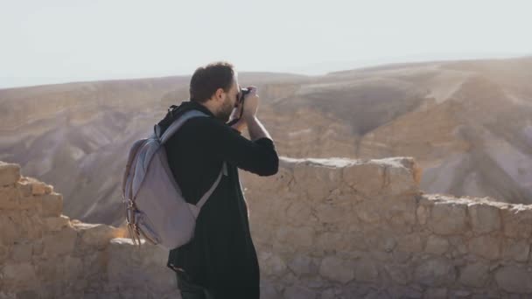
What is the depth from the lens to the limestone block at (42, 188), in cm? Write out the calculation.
Edge pixels: (31, 188), (53, 187)
Real size across the line of sight ~ 18.9 cm
Apparent size = sqrt((53 - 31)**2 + (188 - 187)**2) = 22 px
Focal length ~ 620 px
Distance from the camera = focal length * real size / apparent size = 620 * 18.9 / 22 = 532.6 cm
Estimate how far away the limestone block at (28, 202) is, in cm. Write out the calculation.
Edge pixels: (18, 204), (41, 202)
Real size across the line of sight ~ 20.2 cm
Apparent size = sqrt((41 - 18)**2 + (204 - 202)**2) = 23 px
Distance from the camera = focal length * real size / apparent size = 620 * 20.2 / 23 = 544.5 cm
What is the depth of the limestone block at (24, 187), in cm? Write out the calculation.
Edge pixels: (24, 176), (24, 196)
Real size across the line of sight ~ 16.5 cm
Apparent size = 196 - 176 = 20 px
Distance from the camera = focal length * real size / apparent size = 620 * 16.5 / 20 = 511.5 cm
